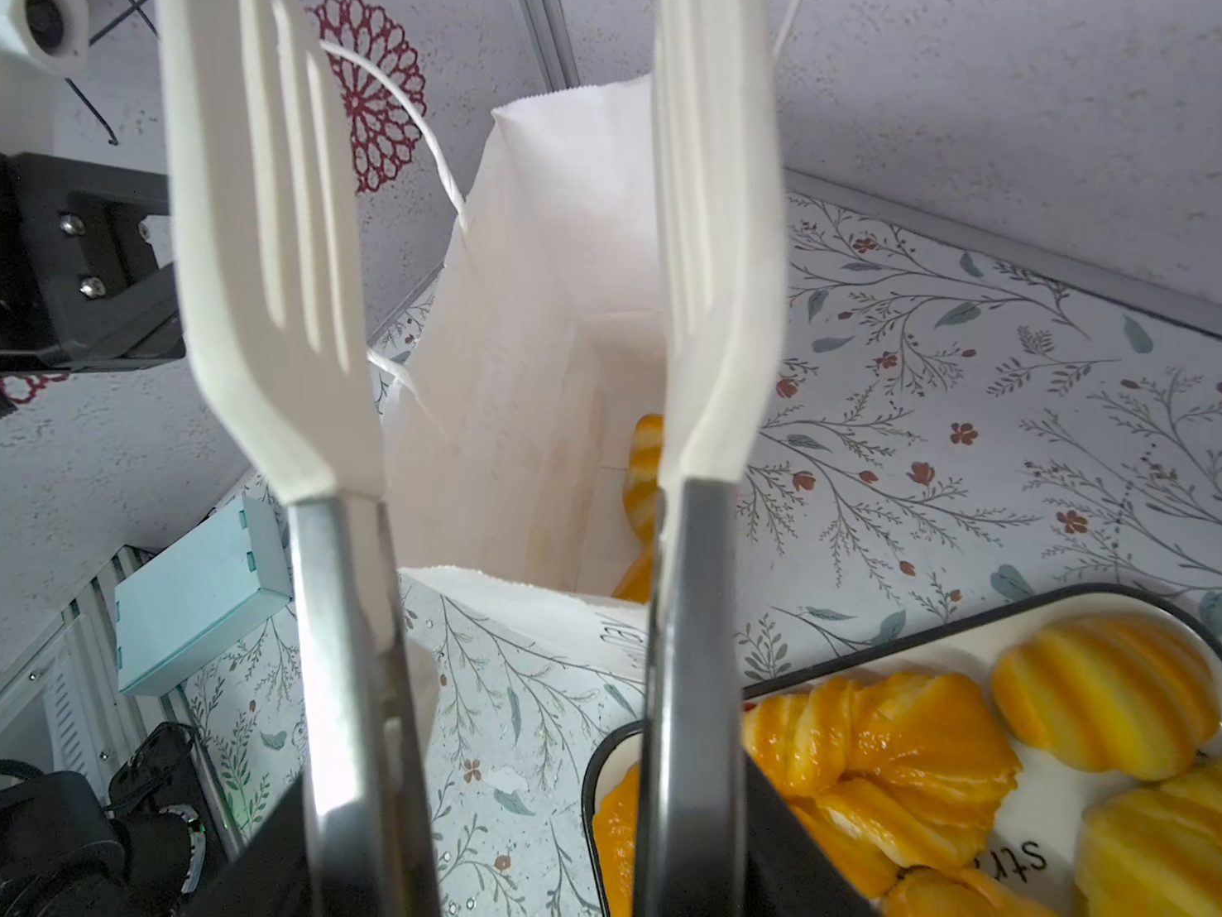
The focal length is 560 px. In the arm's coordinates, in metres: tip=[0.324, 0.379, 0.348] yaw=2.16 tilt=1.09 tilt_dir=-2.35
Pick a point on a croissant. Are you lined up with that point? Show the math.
Croissant: pixel (1103, 691)
Going straight down, the gripper lands at: (526, 723)
Gap right in the picture ~ 0.198 m
Gap up in the picture ~ 0.030 m
Picture right, in the arm's axes = (cos(yaw), sin(yaw)) = (cos(2.16), sin(2.16)) = (-0.556, 0.831)
Picture up, in the arm's axes = (-sin(yaw), cos(yaw)) = (-0.831, -0.556)
Move = gap right * picture right + gap up * picture up = 0.198 * (-0.556, 0.831) + 0.030 * (-0.831, -0.556) = (-0.135, 0.148) m
Target = tip + move = (0.324, 0.379) + (-0.135, 0.148) = (0.189, 0.527) m
Distance to move = sqrt((-0.135)**2 + 0.148**2) = 0.200 m
Lined up (within 0.02 m)? 0.200 >= 0.02, so no
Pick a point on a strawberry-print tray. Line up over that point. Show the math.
Strawberry-print tray: pixel (1026, 856)
Going straight down, the gripper lands at: (526, 723)
Gap right in the picture ~ 0.153 m
Gap up in the picture ~ -0.035 m
Picture right, in the arm's axes = (cos(yaw), sin(yaw)) = (cos(2.16), sin(2.16)) = (-0.556, 0.831)
Picture up, in the arm's axes = (-sin(yaw), cos(yaw)) = (-0.831, -0.556)
Move = gap right * picture right + gap up * picture up = 0.153 * (-0.556, 0.831) + (-0.035) * (-0.831, -0.556) = (-0.056, 0.147) m
Target = tip + move = (0.324, 0.379) + (-0.056, 0.147) = (0.268, 0.526) m
Distance to move = sqrt((-0.056)**2 + 0.147**2) = 0.157 m
Lined up before moving (within 0.02 m)? 0.157 >= 0.02, so no
